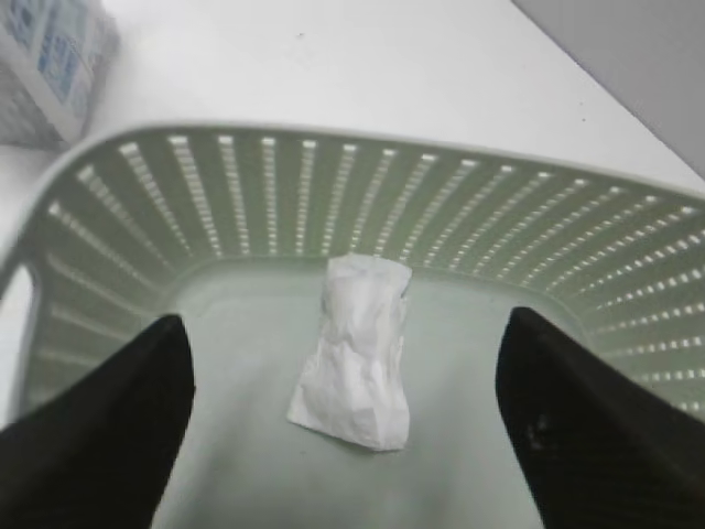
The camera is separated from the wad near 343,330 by 7.7 inches.
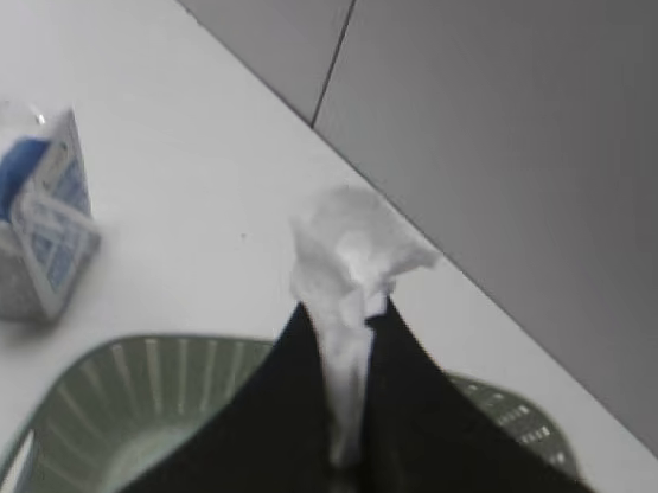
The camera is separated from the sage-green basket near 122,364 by 9.4 inches.
